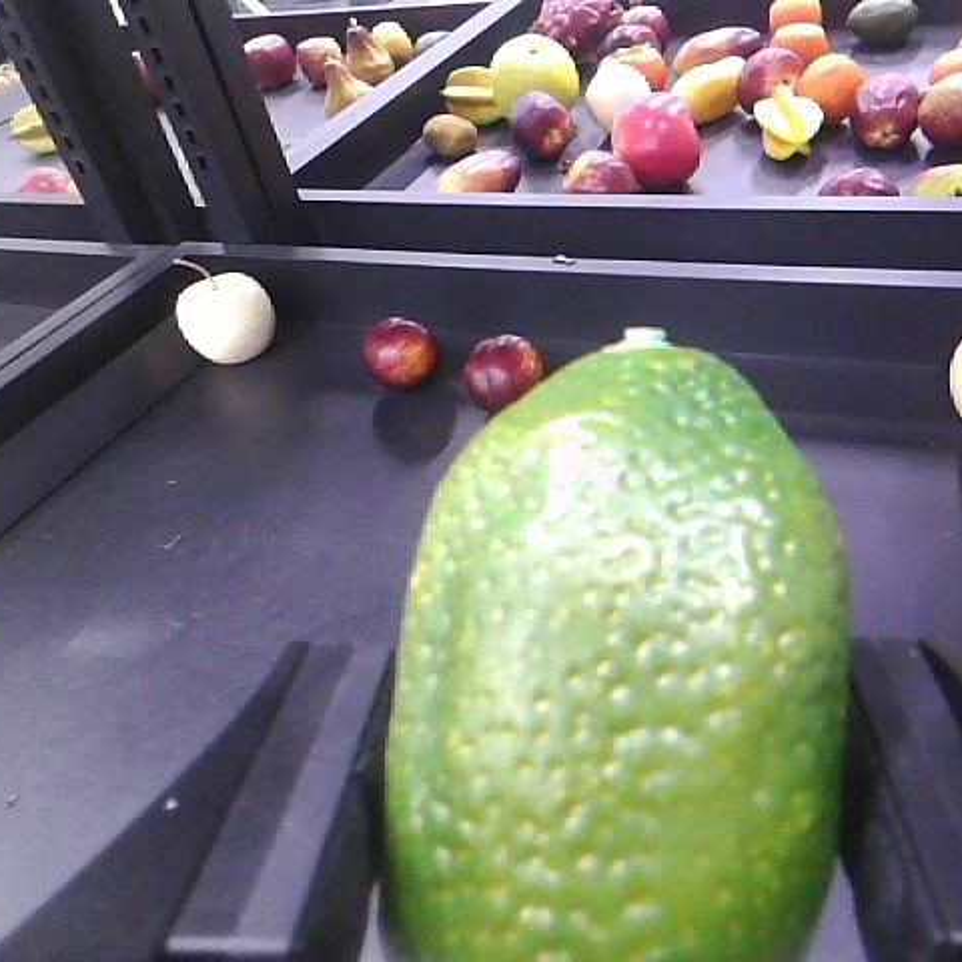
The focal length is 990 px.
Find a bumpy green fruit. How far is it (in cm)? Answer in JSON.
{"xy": [616, 740], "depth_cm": 9.7}
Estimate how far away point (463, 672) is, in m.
0.104
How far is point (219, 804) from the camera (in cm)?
8.8
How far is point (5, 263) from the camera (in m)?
1.052
